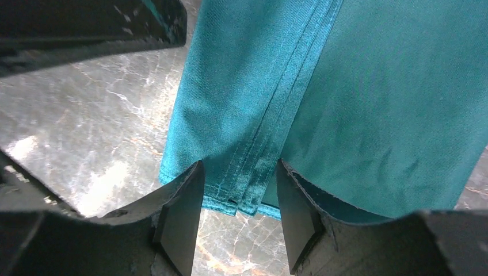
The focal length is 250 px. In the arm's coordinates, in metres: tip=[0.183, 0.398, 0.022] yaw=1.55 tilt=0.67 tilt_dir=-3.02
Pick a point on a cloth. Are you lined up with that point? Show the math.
Cloth: at (338, 84)
Where the gripper would land, going straight down: (241, 163)
Error right in the picture ~ 0.055 m
Error up in the picture ~ 0.048 m
Picture right, in the arm's axes = (cos(yaw), sin(yaw)) = (cos(1.55), sin(1.55)) = (0.021, 1.000)
Picture up, in the arm's axes = (-sin(yaw), cos(yaw)) = (-1.000, 0.021)
Move = error right * picture right + error up * picture up = 0.055 * (0.021, 1.000) + 0.048 * (-1.000, 0.021) = (-0.047, 0.056) m
Target = tip + move = (0.183, 0.398) + (-0.047, 0.056) = (0.136, 0.454) m
Distance to move = sqrt((-0.047)**2 + 0.056**2) = 0.073 m
Lined up (within 0.02 m)? 0.073 >= 0.02, so no
